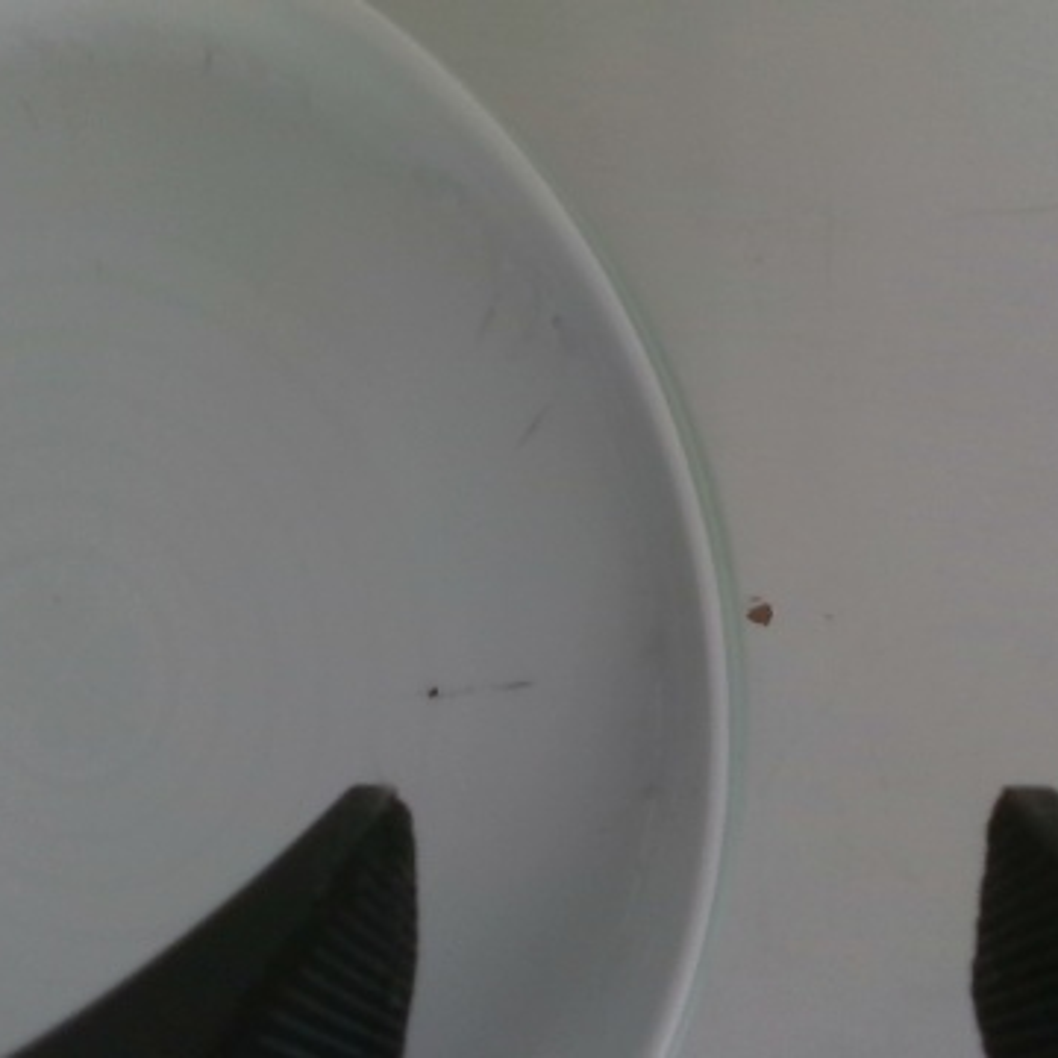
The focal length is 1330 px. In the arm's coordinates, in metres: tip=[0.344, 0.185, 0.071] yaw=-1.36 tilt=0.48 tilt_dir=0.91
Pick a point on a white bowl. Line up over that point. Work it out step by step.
White bowl: pixel (198, 530)
Where the gripper would land: (809, 779)
Offset right in the picture: about -0.078 m
Offset up in the picture: about 0.031 m
Picture right, in the arm's axes = (cos(yaw), sin(yaw)) = (cos(-1.36), sin(-1.36)) = (0.209, -0.978)
Picture up, in the arm's axes = (-sin(yaw), cos(yaw)) = (0.978, 0.209)
Move = offset right * picture right + offset up * picture up = -0.078 * (0.209, -0.978) + 0.031 * (0.978, 0.209) = (0.014, 0.083) m
Goal = tip + move = (0.344, 0.185) + (0.014, 0.083) = (0.358, 0.268) m
Distance to move = sqrt(0.014^2 + 0.083^2) = 0.084 m
Lined up before the move (within 0.02 m)? 0.084 >= 0.02, so no
